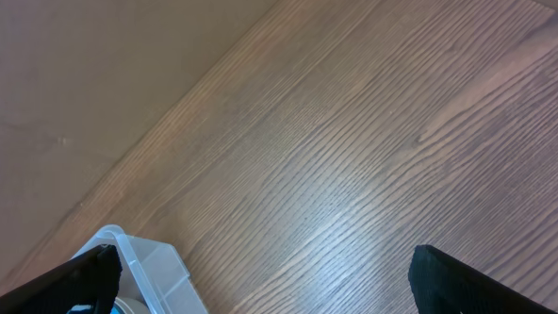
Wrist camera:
**does the container at (155,275) fall within 20 inches of gripper tips
(1) Yes (2) No**
(1) Yes

